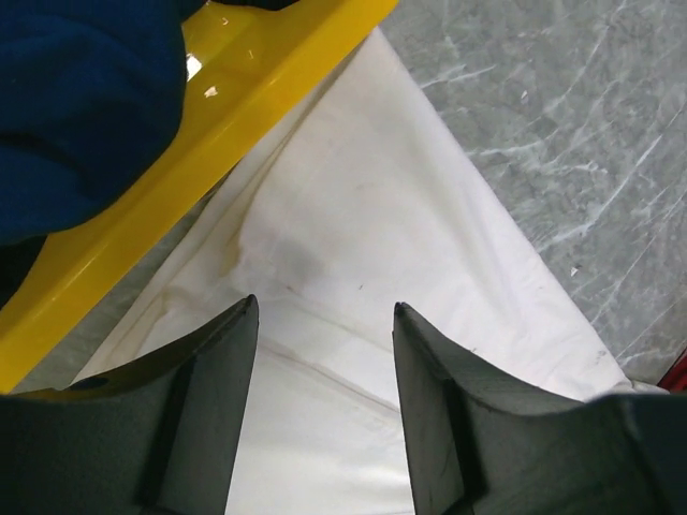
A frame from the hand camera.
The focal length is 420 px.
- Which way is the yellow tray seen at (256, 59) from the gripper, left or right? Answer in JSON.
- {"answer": "left"}
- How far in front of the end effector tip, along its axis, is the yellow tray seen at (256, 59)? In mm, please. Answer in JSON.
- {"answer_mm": 54}
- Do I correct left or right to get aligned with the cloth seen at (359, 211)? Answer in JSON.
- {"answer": "right"}
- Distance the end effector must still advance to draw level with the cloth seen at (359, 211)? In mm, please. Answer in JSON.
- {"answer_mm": 83}
